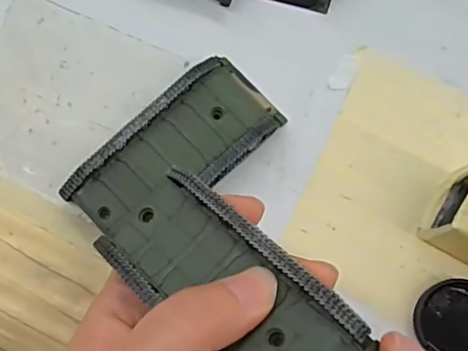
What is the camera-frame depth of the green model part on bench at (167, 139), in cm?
25.0
